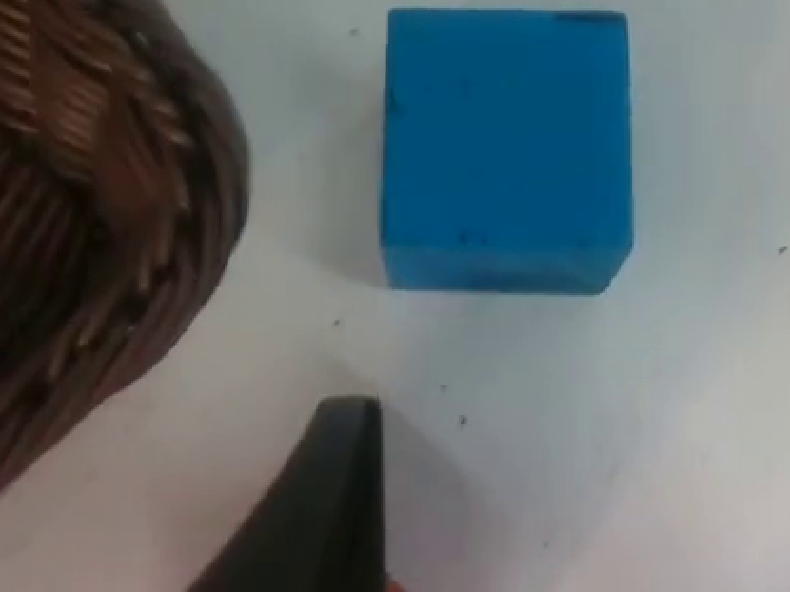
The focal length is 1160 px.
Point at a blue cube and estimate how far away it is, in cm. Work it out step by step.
Location: (507, 151)
Opposite edges: (382, 148), (630, 154)
Span in pixels = sqrt((630 - 382)^2 + (154 - 148)^2) = 248 px
Actual span: about 4.8 cm
Distance from the camera = focal length * actual span / span in pixels = 1160 * 4.8 / 248 = 22.5 cm
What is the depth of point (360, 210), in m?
0.272
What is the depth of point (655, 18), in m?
0.283
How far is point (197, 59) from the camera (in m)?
0.216
